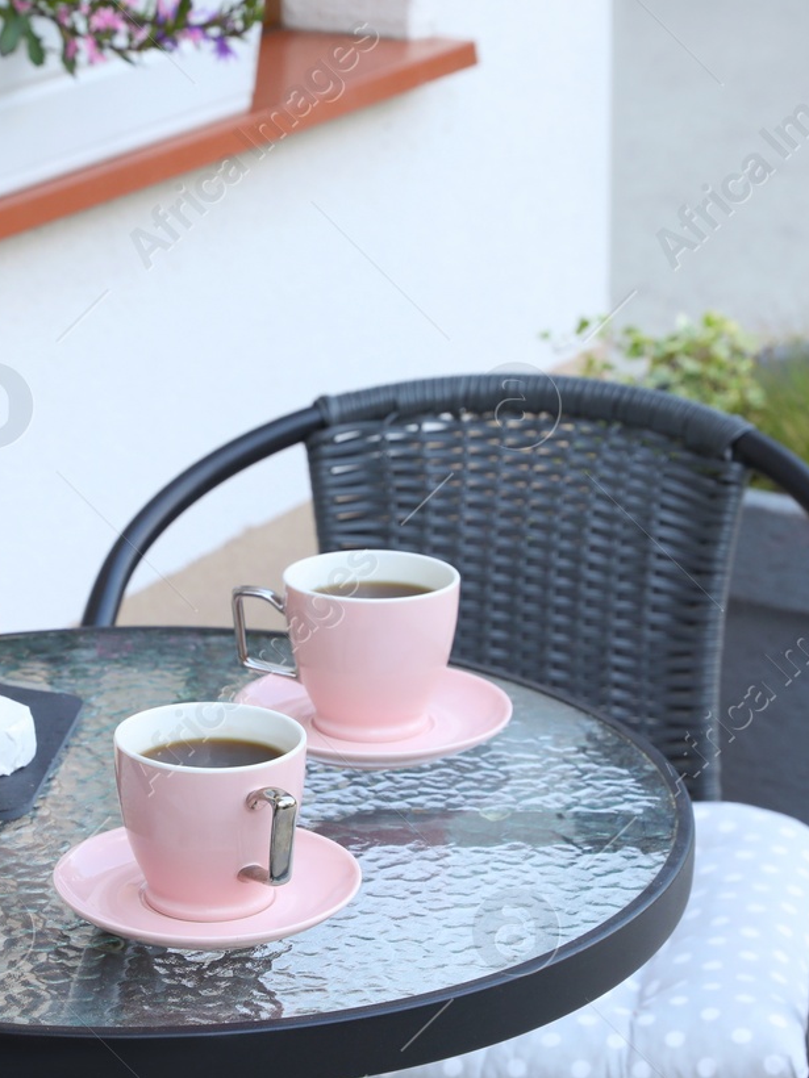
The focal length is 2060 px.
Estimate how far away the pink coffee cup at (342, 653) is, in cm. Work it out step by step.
Edges: (232, 618), (456, 618)
True size ≈ 16.8 cm
Size in the image = 456 - 232 = 224 px
Depth = focal length · true size / size in the image = 2060 · 16.8 / 224 = 154.5 cm
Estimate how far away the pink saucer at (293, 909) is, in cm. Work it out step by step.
Edges: (52, 883), (360, 883)
True size ≈ 19.5 cm
Size in the image = 360 - 52 = 308 px
Depth = focal length · true size / size in the image = 2060 · 19.5 / 308 = 130.4 cm
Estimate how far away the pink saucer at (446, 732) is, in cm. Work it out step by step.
Edges: (235, 701), (506, 693)
True size ≈ 21.2 cm
Size in the image = √((506 - 235)² + (701 - 693)²) = 271 px
Depth = focal length · true size / size in the image = 2060 · 21.2 / 271 = 161.2 cm
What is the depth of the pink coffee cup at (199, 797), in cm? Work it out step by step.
Edges: (210, 701), (210, 921)
True size ≈ 13.3 cm
Size in the image = 921 - 701 = 220 px
Depth = focal length · true size / size in the image = 2060 · 13.3 / 220 = 124.5 cm
